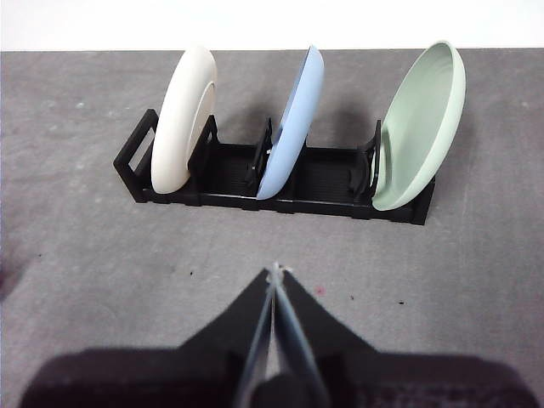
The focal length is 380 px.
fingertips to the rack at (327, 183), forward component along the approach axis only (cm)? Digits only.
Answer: 39.3
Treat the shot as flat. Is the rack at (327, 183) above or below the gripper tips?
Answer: Above.
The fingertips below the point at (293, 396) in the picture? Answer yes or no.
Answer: No.
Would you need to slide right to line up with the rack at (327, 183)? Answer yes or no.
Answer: Yes.
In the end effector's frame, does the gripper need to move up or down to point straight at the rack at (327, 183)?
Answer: down
